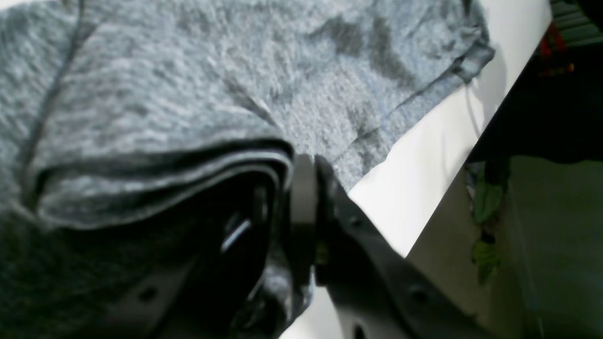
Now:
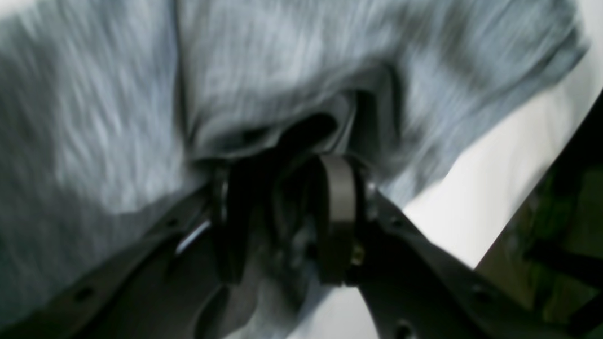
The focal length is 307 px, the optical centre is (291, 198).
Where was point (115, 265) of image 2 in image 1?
on the gripper
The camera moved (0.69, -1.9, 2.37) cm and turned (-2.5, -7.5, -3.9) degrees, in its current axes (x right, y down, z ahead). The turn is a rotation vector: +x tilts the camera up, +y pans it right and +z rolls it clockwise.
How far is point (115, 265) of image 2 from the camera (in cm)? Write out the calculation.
In image 1: it moves with the camera, so can't triangulate
Depth by eye ≈ 6.9 cm
